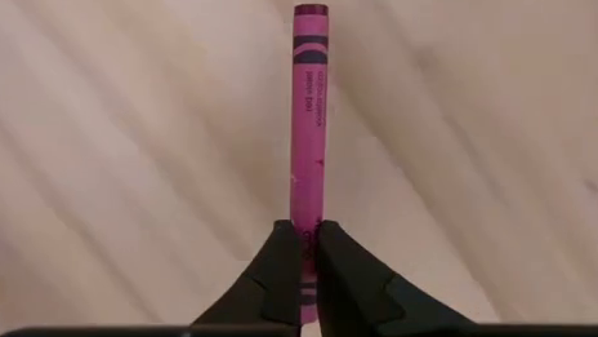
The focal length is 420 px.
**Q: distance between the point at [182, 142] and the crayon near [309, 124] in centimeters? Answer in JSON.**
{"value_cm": 4.8}

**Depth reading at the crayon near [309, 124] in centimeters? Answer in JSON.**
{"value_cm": 9.7}

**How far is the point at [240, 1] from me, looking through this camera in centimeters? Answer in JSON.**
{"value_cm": 11.5}

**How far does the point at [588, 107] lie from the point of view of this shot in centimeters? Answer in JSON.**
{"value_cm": 11.7}

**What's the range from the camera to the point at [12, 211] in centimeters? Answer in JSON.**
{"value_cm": 13.3}

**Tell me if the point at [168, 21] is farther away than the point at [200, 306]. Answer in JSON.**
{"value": false}

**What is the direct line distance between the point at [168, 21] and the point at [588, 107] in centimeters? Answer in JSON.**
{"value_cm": 11.9}

